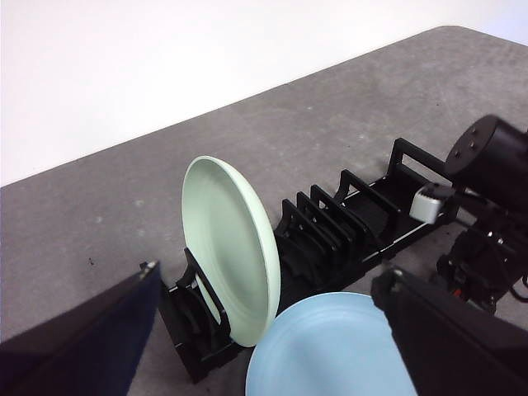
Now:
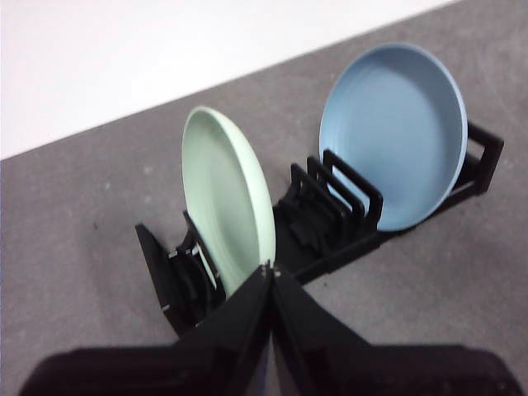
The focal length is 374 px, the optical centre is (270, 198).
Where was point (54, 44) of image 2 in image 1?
[41, 80]
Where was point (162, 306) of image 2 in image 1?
[175, 344]
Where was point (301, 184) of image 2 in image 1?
[292, 218]
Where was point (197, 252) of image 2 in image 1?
[196, 286]
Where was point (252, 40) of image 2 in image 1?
[233, 73]
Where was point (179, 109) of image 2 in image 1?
[165, 139]
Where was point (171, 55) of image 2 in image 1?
[156, 89]
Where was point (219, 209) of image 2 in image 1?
[218, 246]
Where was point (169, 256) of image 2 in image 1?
[170, 291]
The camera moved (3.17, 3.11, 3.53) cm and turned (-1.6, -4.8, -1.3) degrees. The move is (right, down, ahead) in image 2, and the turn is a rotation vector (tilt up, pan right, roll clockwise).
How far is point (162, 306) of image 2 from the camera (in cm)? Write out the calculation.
Same point in image 1: (175, 344)
Lens distortion: small
Without the rotation = (175, 344) rotated by (1.6, 4.8, 1.3) degrees = (205, 328)
Parallax in x = 205 - 162 = 43 px
Pixels from centre = 205 - 270 = -65 px
Depth = (focal length * move right - pixels from centre * move ahead) / parallax = (374 * 3.17 - (-65) * 3.53) / 43 = (1185.58 - (-229.45)) / 43 = 1415.03 / 43 = 32.9 cm
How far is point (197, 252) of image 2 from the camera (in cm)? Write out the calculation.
Same point in image 1: (196, 286)
Lens distortion: small
Without the rotation = (196, 286) rotated by (1.6, 4.8, 1.3) degrees = (227, 273)
Parallax in x = 227 - 197 = 30 px
Pixels from centre = 227 - 270 = -43 px
Depth = (focal length * move right - pixels from centre * move ahead) / parallax = (374 * 3.17 - (-43) * 3.53) / 30 = (1185.58 - (-151.79)) / 30 = 1337.37 / 30 = 44.6 cm
